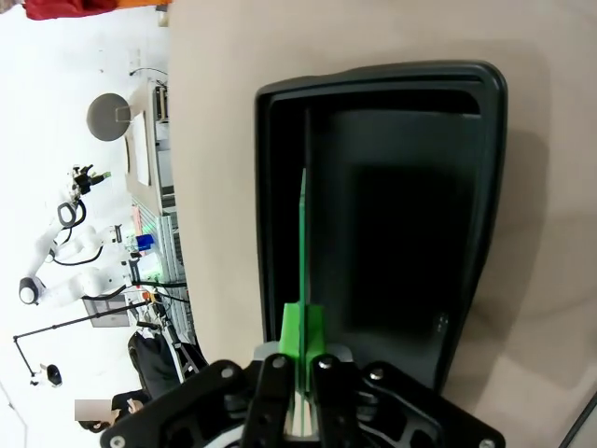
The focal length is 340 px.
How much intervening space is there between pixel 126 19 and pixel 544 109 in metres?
3.30

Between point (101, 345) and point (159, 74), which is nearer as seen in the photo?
point (101, 345)

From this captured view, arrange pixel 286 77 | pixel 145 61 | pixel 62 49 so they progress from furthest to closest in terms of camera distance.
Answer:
pixel 145 61 → pixel 62 49 → pixel 286 77

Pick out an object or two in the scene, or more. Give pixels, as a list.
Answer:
- BCB (303, 225)

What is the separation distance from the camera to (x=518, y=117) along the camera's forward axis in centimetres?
9.8

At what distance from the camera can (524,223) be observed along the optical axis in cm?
10.5

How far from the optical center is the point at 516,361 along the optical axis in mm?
113

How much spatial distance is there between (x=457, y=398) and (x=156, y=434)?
0.14 m

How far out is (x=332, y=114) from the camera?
176mm

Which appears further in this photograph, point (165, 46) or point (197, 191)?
point (165, 46)

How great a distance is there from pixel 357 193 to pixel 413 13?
0.315 feet

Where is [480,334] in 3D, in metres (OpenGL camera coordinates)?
(0.080, -0.045, -0.127)

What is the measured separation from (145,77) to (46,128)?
98.2cm

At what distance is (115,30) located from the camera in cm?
224.1

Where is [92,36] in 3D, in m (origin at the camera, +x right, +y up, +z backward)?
(-1.779, 1.690, -2.136)

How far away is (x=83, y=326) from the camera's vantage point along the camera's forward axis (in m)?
2.29

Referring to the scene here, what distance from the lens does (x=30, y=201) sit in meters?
2.13

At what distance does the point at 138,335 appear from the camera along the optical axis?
1.56 m
